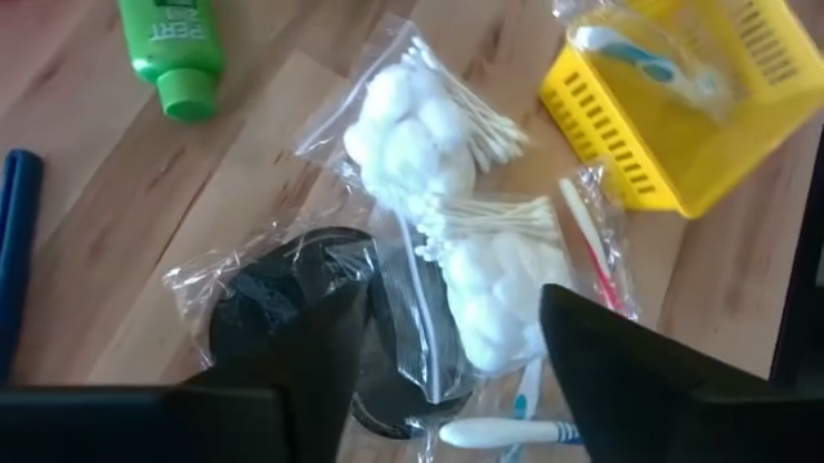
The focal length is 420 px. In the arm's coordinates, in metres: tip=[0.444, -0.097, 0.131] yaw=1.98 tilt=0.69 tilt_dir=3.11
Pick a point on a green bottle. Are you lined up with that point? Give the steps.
Green bottle: at (173, 40)
Going straight down, the gripper lands at: (380, 323)
Error right in the picture: about -0.096 m
Error up in the picture: about 0.120 m
Picture right, in the arm's axes = (cos(yaw), sin(yaw)) = (cos(1.98), sin(1.98)) = (-0.398, 0.917)
Picture up, in the arm's axes = (-sin(yaw), cos(yaw)) = (-0.917, -0.398)
Move = error right * picture right + error up * picture up = -0.096 * (-0.398, 0.917) + 0.120 * (-0.917, -0.398) = (-0.072, -0.136) m
Target = tip + move = (0.444, -0.097) + (-0.072, -0.136) = (0.372, -0.233) m
Length of the move = sqrt((-0.072)^2 + (-0.136)^2) = 0.154 m
Lined up (within 0.02 m)? 0.154 >= 0.02, so no
